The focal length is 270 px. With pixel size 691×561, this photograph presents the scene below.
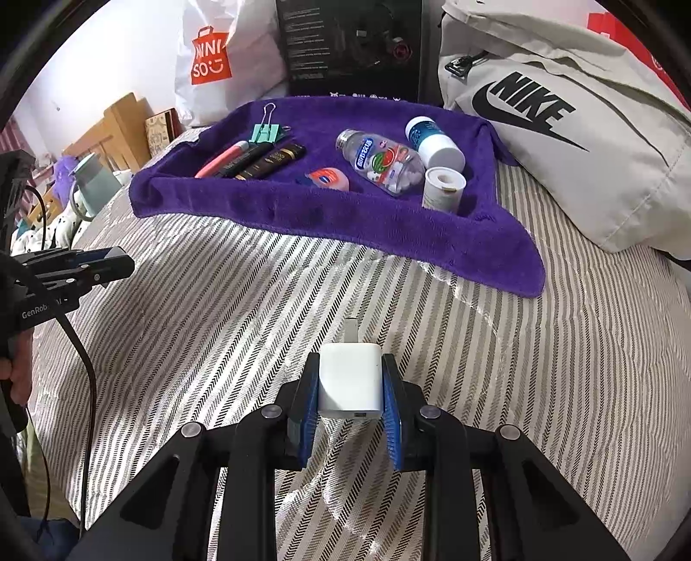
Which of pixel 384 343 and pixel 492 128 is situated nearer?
pixel 384 343

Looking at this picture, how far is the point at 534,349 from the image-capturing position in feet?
0.432

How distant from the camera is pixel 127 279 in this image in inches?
7.27

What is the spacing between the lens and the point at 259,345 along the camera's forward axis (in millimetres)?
146

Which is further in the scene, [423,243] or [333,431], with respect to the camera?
[423,243]

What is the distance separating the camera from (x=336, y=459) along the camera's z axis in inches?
4.34

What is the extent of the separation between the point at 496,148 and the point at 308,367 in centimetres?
29.0

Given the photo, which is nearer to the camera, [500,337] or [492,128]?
[500,337]

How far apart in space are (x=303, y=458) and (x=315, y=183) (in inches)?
6.93

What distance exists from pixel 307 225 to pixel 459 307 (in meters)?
0.114

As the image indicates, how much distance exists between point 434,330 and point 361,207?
0.084 m

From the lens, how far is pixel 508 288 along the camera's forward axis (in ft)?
0.489

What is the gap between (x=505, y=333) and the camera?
0.455 feet

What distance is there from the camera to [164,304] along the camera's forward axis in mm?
166

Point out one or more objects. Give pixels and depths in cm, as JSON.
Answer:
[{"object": "blue-and-white bottle", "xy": [434, 143], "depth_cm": 18.8}, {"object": "small white roll", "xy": [443, 188], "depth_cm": 15.9}, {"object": "white charger block", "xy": [351, 381], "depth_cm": 9.9}]

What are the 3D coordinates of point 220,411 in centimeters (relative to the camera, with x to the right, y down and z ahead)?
(-7.2, 6.5, 12.4)

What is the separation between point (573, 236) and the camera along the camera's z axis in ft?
0.589

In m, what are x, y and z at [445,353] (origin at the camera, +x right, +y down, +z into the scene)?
(0.052, 0.033, 0.137)
